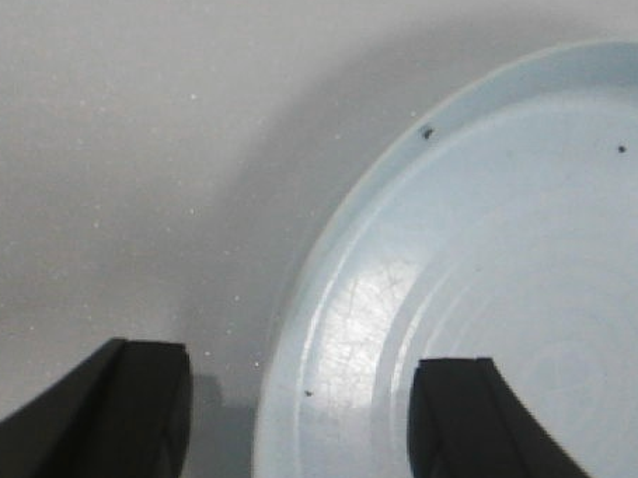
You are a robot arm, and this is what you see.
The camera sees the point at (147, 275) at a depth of 15cm.
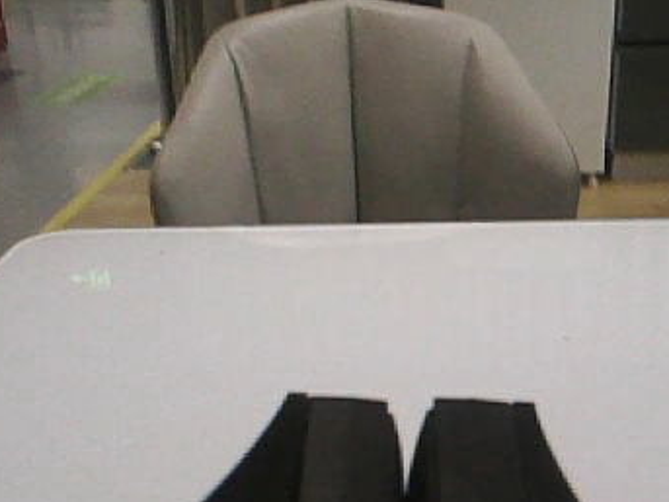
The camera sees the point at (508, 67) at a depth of 116cm.
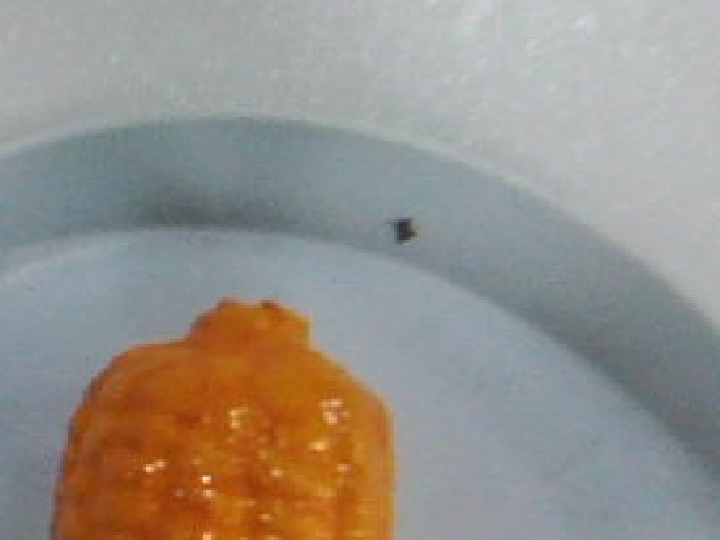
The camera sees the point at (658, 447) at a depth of 20cm.
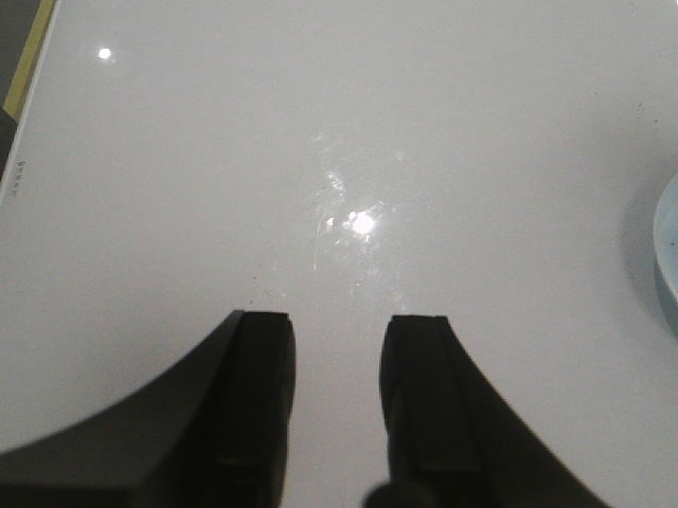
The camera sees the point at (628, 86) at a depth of 45cm.
